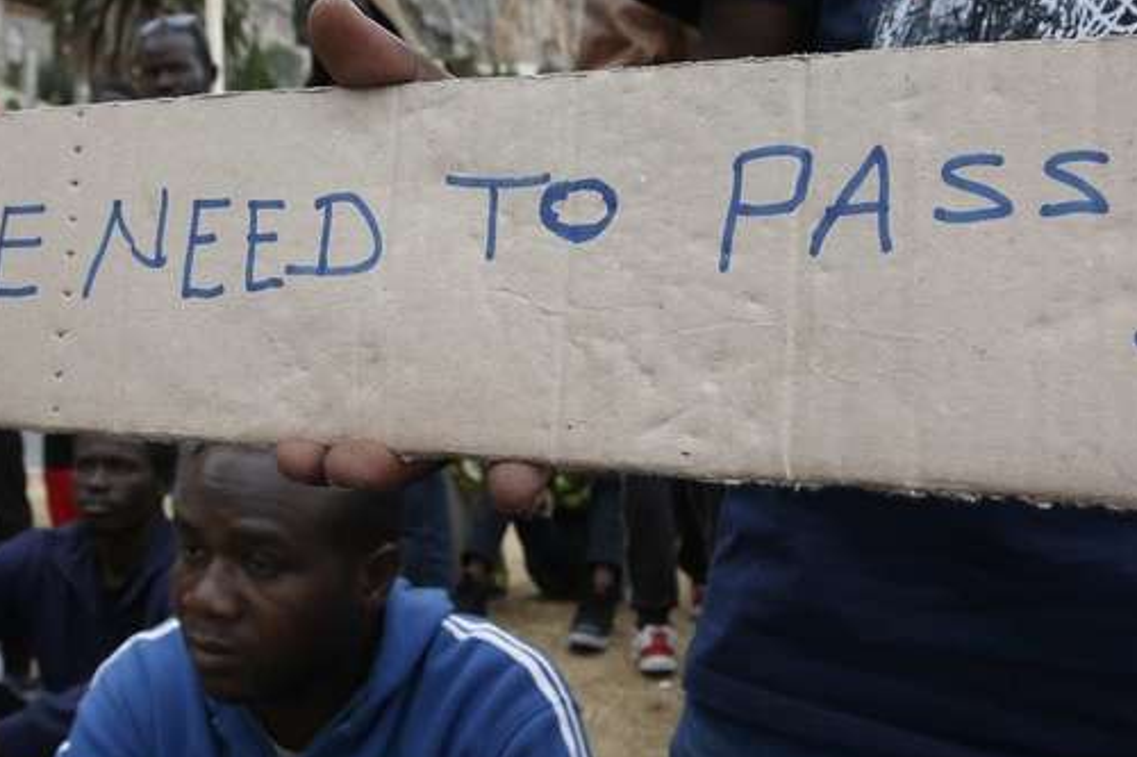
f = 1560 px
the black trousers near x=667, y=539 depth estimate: 12.8 ft
